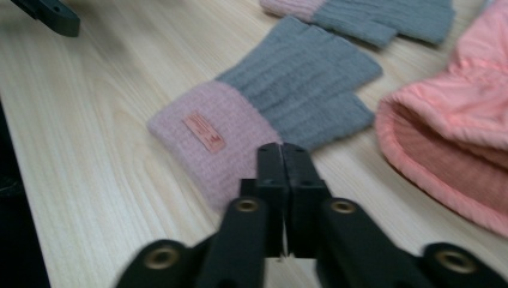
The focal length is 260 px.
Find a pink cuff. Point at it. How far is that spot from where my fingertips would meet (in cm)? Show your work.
Where the fingertips would meet: at (274, 159), depth ≈ 11.2 cm
Pink cuff: at (210, 129), depth ≈ 14.9 cm
Forward = object depth - fingertip depth = 14.9 - 11.2 = 3.7 cm
Right of the fingertips ≈ -3.4 cm
Down from the fingertips ≈ -1.5 cm
Total distance = √(forward² + right² + down²) = √(3.7² + (-3.4)² + (-1.5)²) = 5.2 cm
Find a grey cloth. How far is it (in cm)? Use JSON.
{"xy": [298, 76], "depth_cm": 18.0}
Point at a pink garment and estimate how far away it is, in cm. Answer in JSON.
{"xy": [441, 118], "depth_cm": 11.9}
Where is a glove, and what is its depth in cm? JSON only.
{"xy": [280, 99], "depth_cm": 17.2}
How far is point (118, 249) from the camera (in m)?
0.139
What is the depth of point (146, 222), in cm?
14.6
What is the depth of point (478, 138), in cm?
11.2
